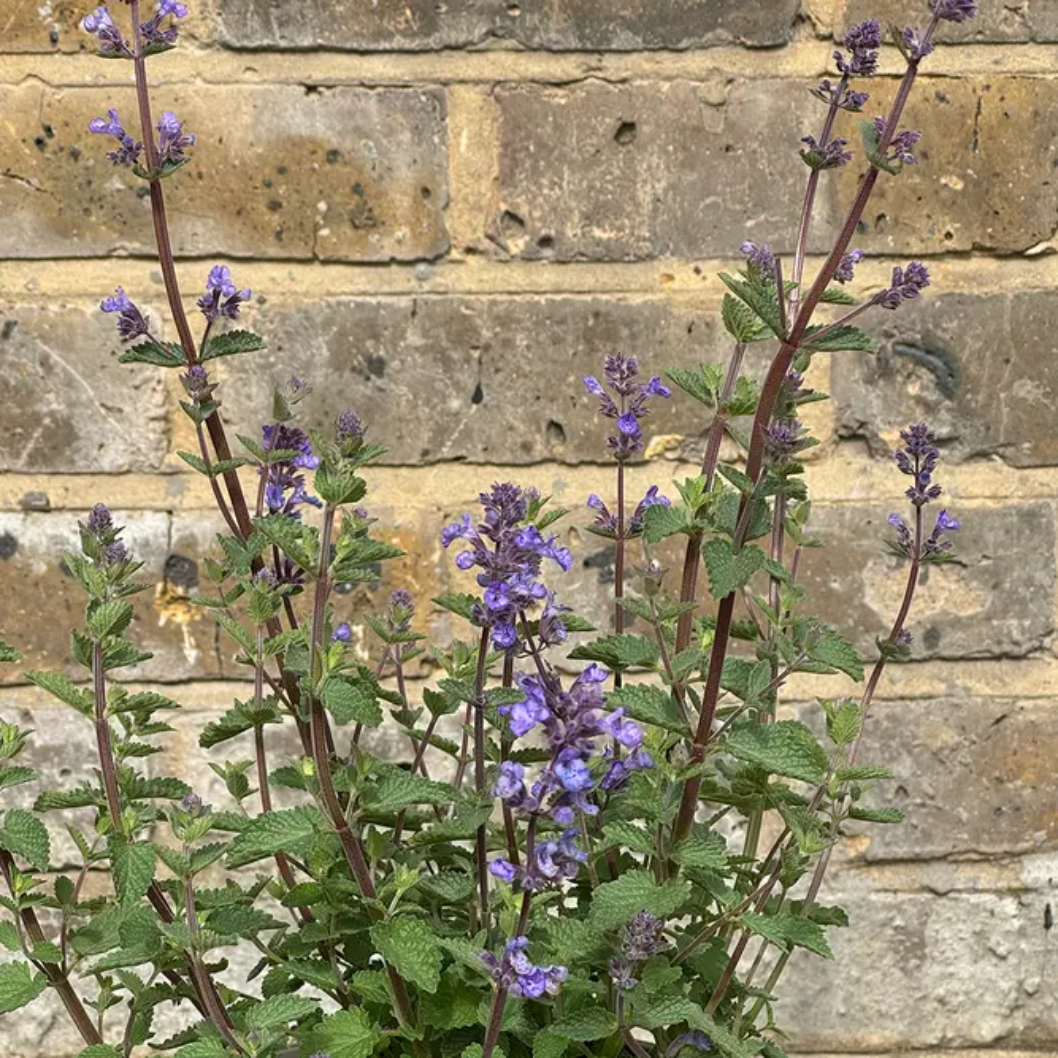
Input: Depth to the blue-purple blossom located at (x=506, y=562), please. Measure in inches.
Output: 21.0
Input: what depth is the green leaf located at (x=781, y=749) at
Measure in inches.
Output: 21.8
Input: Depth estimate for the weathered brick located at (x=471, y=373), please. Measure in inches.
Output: 31.9
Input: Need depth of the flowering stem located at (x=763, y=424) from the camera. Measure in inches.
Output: 21.1
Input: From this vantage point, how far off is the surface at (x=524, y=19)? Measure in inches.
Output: 31.0
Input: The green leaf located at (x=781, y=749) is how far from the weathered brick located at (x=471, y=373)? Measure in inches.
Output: 12.0
